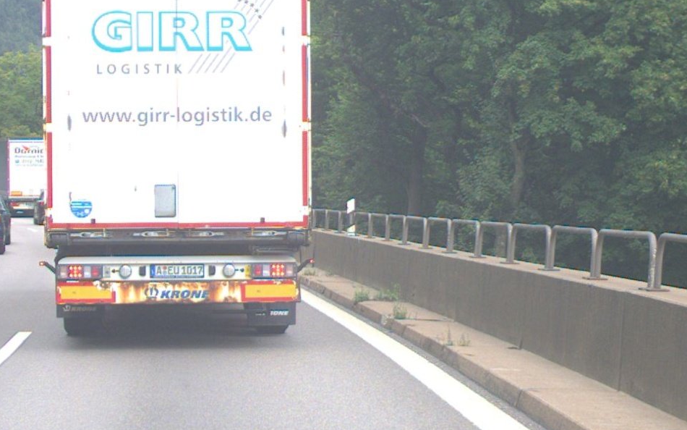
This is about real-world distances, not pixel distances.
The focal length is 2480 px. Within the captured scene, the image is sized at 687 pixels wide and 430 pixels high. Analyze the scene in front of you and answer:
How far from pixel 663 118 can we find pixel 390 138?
68.9 ft

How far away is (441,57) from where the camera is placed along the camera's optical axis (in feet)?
209

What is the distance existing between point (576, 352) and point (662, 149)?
3481cm

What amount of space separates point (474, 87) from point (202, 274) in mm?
42656

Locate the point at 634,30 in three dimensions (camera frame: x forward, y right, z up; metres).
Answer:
(53.35, 6.22, 3.91)

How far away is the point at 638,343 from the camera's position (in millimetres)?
17516

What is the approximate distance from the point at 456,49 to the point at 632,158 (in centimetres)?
651

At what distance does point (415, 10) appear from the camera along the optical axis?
2906 inches

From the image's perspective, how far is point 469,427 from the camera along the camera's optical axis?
16.0 meters

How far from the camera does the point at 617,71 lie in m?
53.6

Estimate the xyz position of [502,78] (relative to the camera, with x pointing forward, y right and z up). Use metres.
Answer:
(59.38, 3.80, 3.23)

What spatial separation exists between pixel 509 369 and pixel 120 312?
6.84 m

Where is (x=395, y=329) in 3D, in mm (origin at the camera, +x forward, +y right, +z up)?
(27088, 573, -1236)

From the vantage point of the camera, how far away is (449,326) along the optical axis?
83.8 ft

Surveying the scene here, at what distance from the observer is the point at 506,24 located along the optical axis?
54.8 metres

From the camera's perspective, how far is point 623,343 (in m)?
17.9

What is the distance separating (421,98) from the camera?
76.2m

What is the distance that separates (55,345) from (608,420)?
34.2ft
